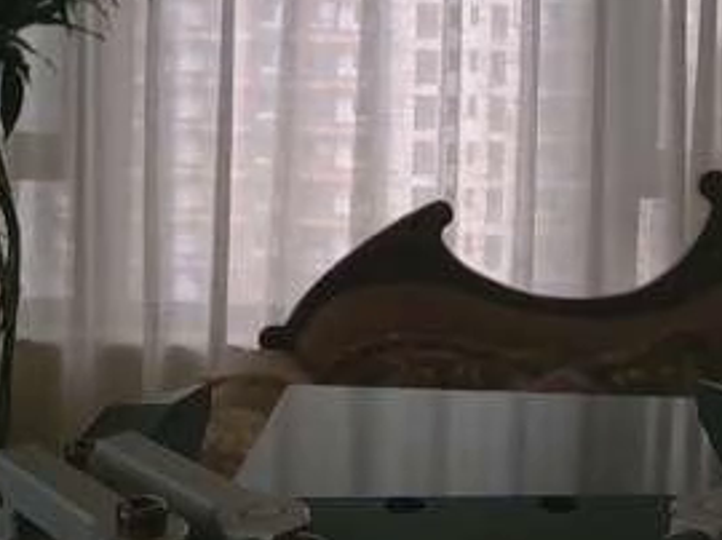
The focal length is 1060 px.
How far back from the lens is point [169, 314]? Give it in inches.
106.2 inches
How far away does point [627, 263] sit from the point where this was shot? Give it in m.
2.640 metres
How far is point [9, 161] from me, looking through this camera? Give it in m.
2.673 metres
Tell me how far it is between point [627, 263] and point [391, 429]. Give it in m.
2.048 metres
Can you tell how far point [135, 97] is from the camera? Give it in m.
2.659 metres
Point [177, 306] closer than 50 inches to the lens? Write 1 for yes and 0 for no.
0
